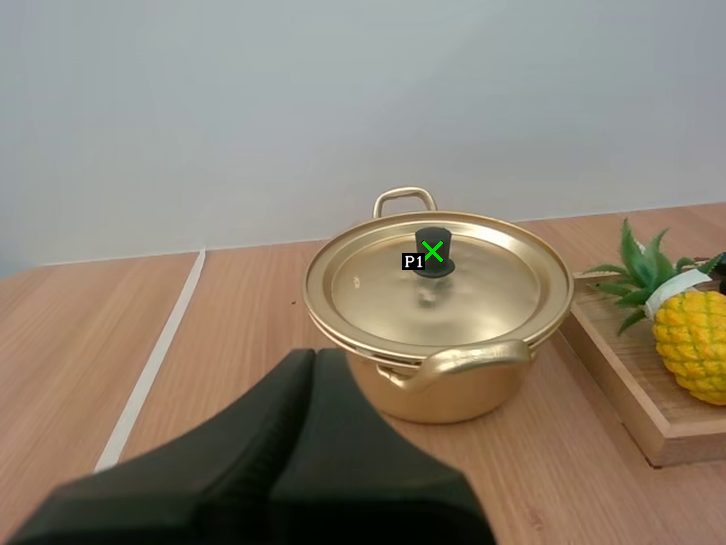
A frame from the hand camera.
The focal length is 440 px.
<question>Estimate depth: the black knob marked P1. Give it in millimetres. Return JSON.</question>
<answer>{"answer_mm": 274}</answer>
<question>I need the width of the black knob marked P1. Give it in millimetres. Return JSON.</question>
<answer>{"answer_mm": 21}</answer>
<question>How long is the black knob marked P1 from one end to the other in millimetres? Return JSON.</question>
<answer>{"answer_mm": 32}</answer>
